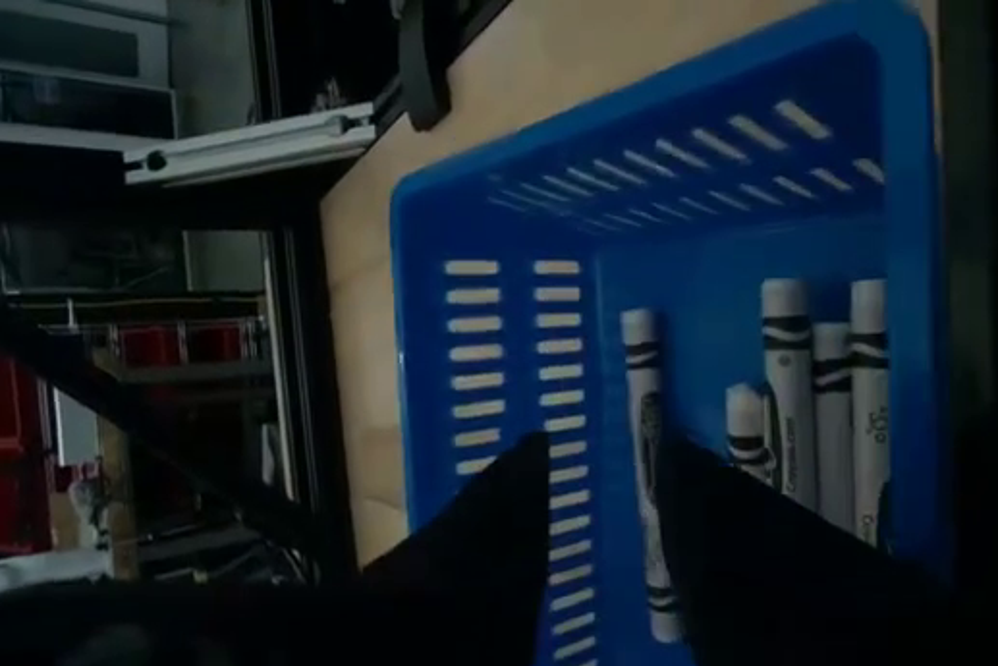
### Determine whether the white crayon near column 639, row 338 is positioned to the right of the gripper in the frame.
yes

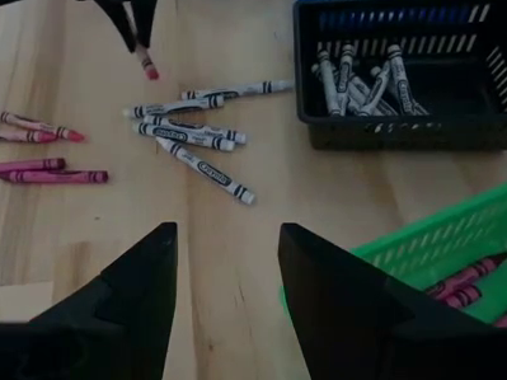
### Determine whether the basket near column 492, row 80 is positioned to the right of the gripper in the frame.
yes

